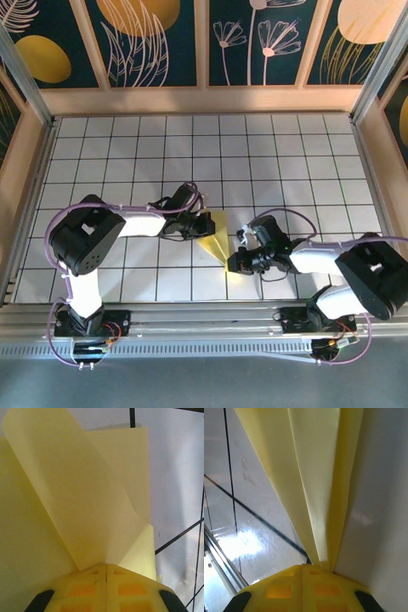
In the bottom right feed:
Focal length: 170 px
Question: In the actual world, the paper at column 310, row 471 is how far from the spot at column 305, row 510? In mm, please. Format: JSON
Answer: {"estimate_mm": 20}

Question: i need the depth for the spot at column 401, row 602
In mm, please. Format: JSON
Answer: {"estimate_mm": 60}

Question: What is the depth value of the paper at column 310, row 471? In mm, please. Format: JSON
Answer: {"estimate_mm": 76}

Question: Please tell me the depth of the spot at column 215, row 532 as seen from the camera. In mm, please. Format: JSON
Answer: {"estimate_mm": 237}

